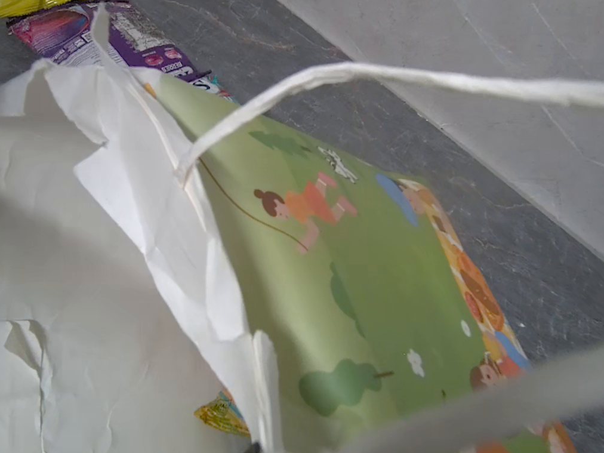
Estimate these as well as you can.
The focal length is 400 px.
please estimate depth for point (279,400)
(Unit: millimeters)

100 mm

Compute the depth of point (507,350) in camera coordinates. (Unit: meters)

0.205 m

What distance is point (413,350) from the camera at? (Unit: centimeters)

15.0 cm

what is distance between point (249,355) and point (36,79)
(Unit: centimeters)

11.8 cm

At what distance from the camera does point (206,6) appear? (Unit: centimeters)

52.6 cm

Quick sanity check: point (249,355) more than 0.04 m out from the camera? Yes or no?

Yes

